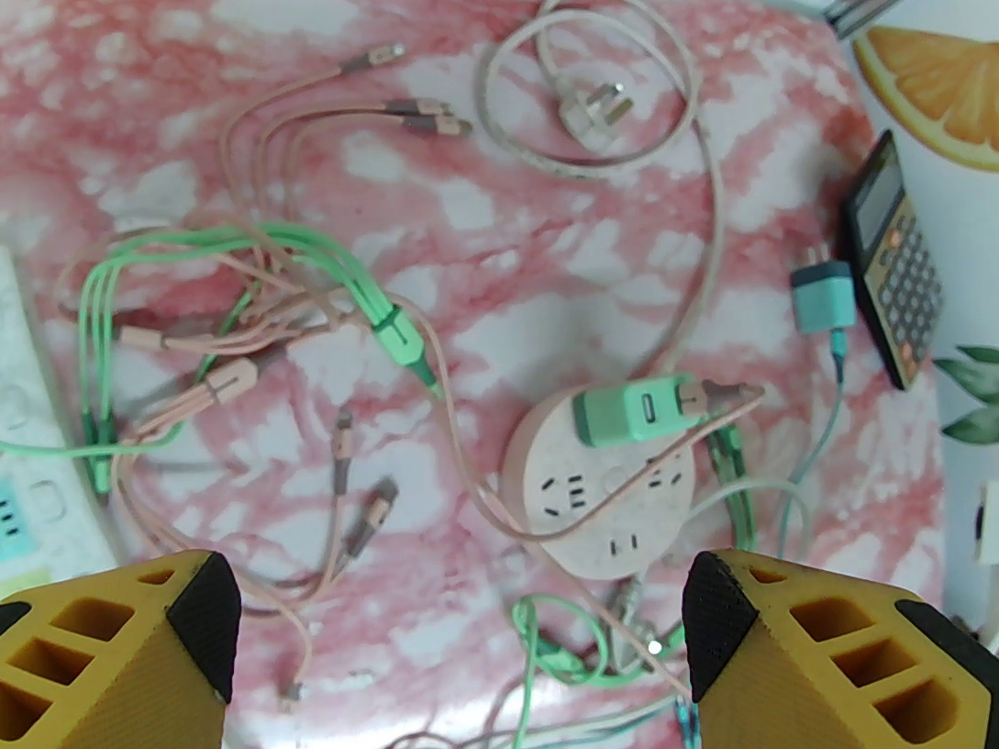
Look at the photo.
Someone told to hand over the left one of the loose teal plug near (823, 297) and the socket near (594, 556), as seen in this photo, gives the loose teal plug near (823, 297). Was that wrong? yes
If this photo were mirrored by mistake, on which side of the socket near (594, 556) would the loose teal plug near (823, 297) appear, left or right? left
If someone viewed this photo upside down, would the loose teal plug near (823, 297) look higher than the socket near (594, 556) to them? no
